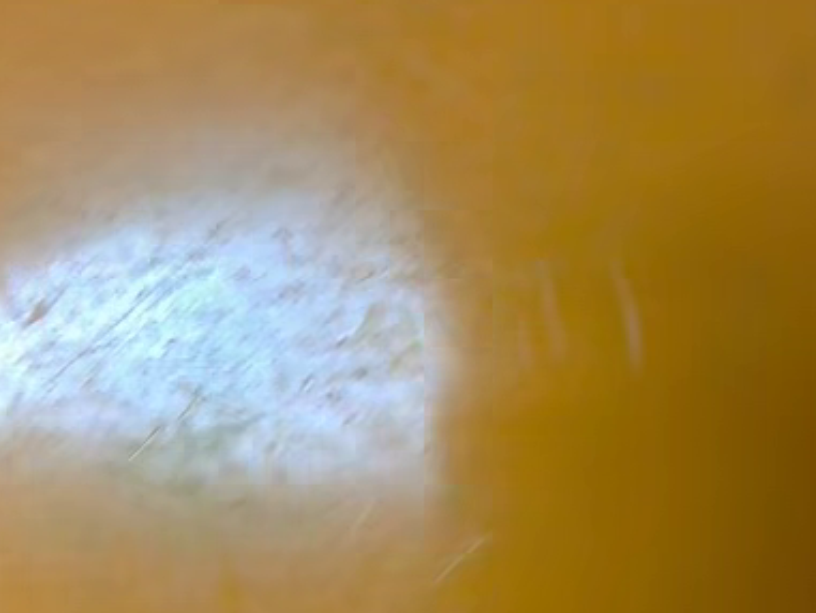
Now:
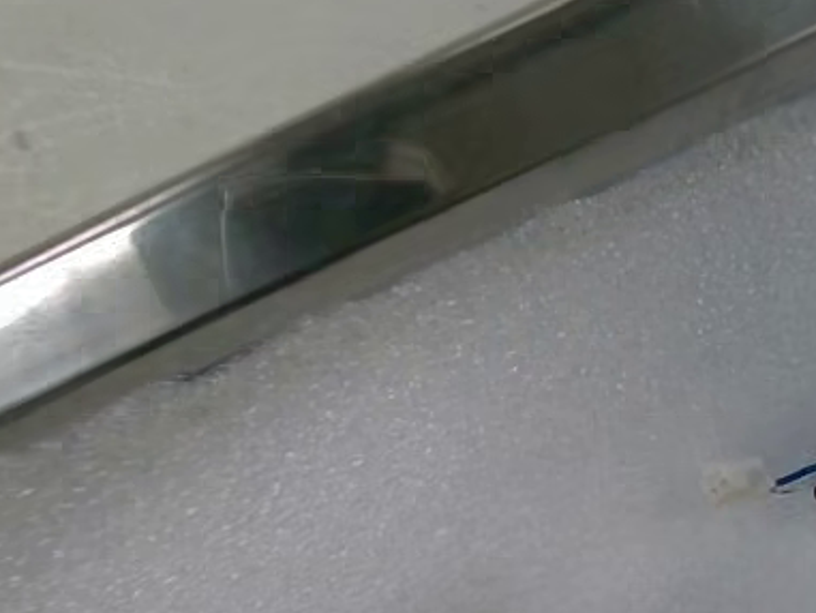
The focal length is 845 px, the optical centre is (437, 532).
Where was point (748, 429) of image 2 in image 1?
out of view
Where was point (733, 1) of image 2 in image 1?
out of view
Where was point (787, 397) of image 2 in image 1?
out of view
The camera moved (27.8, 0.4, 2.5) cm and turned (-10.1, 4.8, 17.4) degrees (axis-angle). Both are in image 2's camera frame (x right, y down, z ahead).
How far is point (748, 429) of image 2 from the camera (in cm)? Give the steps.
Same point in image 1: out of view, so can't triangulate
Depth ≈ 11.8 cm
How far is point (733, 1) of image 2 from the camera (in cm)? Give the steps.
Same point in image 1: out of view, so can't triangulate
Depth ≈ 7.8 cm
